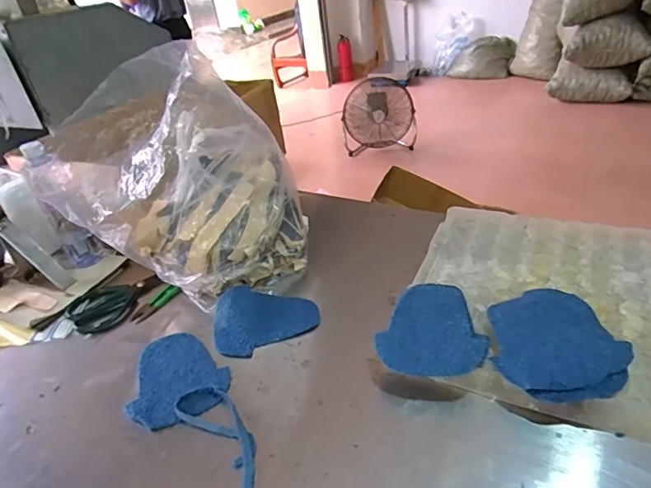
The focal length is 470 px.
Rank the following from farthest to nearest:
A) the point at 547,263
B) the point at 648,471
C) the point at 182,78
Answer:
1. the point at 547,263
2. the point at 182,78
3. the point at 648,471

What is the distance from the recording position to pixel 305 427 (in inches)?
21.20

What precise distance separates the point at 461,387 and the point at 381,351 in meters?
0.10

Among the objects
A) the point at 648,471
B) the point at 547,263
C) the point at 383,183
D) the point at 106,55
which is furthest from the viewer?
the point at 383,183

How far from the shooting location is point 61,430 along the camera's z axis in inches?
22.92

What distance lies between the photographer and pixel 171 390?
23.92 inches

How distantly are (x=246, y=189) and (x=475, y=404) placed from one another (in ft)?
1.55

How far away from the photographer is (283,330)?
0.68m

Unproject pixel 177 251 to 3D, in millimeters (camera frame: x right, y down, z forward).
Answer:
(-234, 11, 735)

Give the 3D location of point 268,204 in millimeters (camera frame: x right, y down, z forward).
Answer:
(-95, -65, 775)

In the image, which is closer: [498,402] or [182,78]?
[498,402]

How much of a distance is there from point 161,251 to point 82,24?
668 millimetres

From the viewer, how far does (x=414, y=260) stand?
79.3 centimetres

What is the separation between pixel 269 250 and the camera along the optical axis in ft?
2.49

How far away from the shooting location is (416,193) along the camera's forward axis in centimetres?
233.9

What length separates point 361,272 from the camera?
790mm

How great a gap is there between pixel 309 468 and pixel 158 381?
0.25m

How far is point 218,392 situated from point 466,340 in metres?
0.32

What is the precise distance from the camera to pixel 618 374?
19.98 inches

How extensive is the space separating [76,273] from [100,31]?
0.58 m

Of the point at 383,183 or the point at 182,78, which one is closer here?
the point at 182,78

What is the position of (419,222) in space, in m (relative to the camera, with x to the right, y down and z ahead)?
(0.181, -0.040, 0.893)

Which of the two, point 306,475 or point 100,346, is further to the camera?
point 100,346
